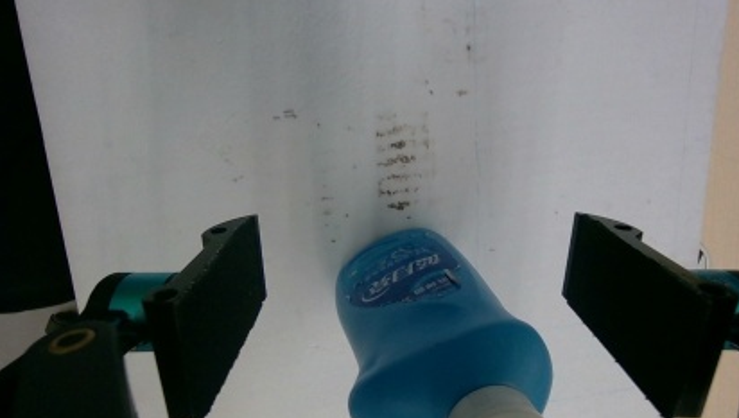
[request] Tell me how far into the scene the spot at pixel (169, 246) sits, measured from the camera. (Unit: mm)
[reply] 282 mm
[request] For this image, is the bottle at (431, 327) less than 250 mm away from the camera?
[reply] yes
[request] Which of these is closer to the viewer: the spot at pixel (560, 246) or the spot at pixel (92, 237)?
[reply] the spot at pixel (92, 237)
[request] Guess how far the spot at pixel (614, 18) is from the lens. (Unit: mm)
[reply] 289 mm
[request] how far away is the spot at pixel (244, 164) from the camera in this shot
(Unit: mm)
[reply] 278 mm
